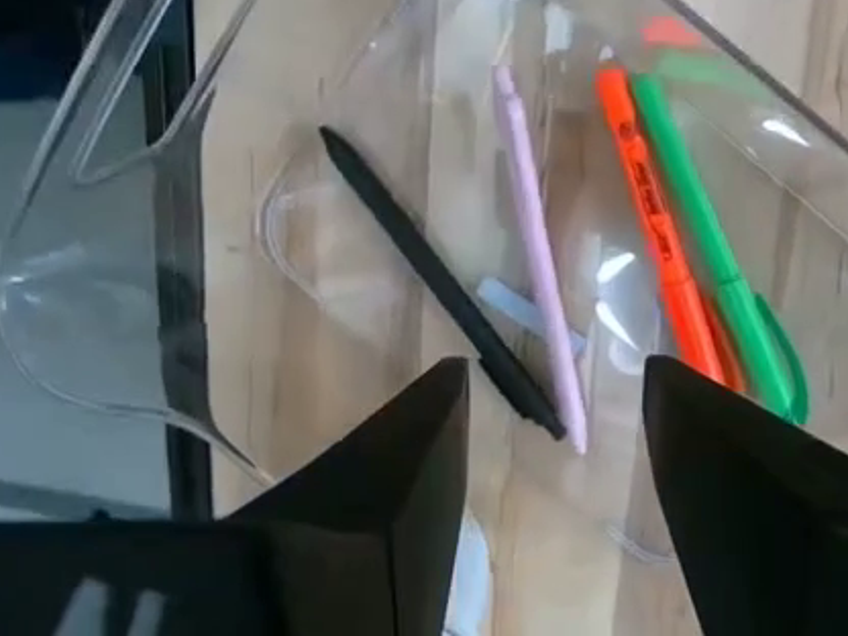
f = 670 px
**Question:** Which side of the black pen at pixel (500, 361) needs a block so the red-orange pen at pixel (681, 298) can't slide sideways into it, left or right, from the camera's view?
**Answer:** right

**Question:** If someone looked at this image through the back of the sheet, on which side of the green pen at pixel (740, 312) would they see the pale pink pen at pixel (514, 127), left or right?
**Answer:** right

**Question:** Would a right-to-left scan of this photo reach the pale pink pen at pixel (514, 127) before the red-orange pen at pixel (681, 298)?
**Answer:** no

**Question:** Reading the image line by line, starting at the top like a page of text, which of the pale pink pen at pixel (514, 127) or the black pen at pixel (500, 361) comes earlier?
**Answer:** the pale pink pen

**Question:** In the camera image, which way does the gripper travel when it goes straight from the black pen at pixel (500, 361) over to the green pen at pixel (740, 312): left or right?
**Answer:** right

